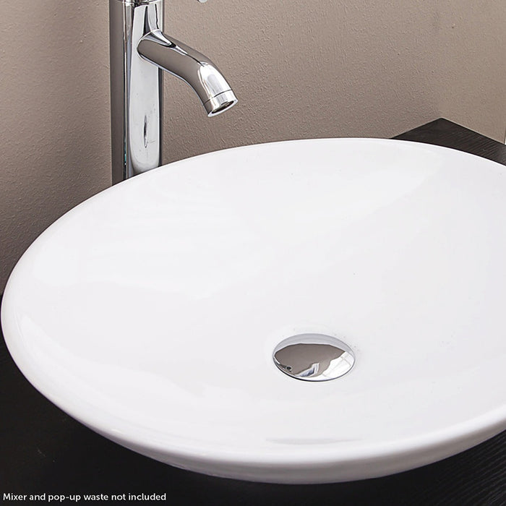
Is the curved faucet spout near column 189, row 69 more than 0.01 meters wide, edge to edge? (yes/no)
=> Yes
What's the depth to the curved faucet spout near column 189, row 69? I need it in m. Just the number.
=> 0.992
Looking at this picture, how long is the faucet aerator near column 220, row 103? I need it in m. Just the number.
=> 0.026
